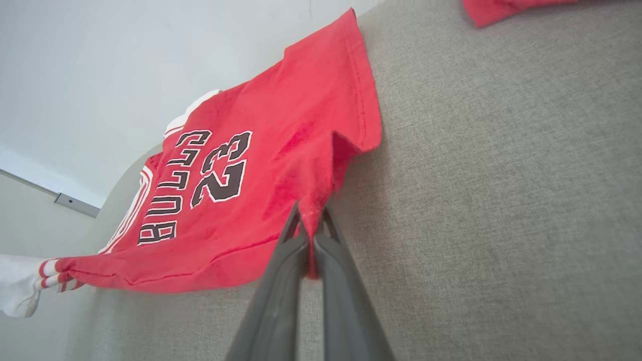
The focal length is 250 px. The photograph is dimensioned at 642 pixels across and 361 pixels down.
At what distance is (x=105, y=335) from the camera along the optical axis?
25.2 cm

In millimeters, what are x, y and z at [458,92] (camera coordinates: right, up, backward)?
(87, 68, -154)

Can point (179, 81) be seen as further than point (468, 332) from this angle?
Yes

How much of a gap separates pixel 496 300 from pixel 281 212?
0.430 feet

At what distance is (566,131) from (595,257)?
0.202ft

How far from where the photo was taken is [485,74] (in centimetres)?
15.0

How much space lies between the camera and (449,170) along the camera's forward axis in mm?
135

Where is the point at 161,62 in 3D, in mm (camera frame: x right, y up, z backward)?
(-343, 297, -518)

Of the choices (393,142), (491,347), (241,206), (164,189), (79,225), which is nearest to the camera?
(491,347)

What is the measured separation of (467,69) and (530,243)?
118mm

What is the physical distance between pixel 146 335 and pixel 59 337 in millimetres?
252

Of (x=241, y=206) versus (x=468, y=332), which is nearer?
(x=468, y=332)

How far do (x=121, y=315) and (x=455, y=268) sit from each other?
1.036ft

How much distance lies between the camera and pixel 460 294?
0.110 m

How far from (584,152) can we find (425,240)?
0.082 meters

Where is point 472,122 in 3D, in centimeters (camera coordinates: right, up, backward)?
(8.7, 4.5, -14.0)

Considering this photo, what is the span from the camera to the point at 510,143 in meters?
0.125

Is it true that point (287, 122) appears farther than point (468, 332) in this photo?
Yes

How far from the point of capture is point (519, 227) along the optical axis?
108 millimetres

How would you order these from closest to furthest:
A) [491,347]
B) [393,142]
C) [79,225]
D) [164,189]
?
1. [491,347]
2. [393,142]
3. [164,189]
4. [79,225]

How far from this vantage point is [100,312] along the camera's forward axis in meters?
0.277

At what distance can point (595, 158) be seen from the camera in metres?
0.104

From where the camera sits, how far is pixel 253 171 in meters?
0.221
